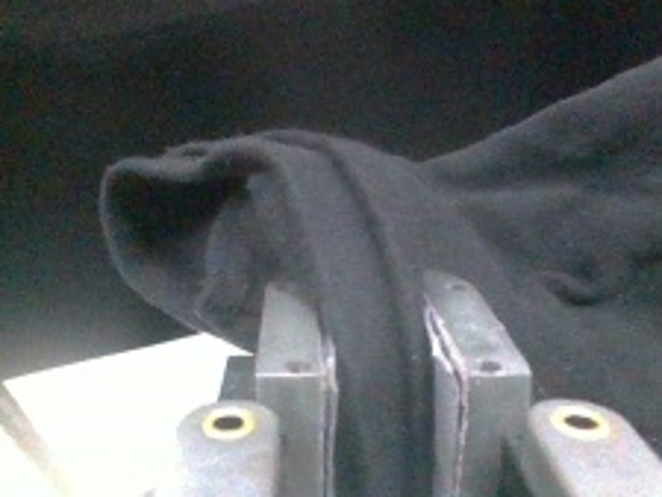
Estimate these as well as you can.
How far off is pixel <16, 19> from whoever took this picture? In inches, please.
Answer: approx. 34.3 in
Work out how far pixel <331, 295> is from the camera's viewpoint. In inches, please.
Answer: approx. 3.6 in
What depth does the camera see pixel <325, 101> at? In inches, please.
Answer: approx. 41.2 in
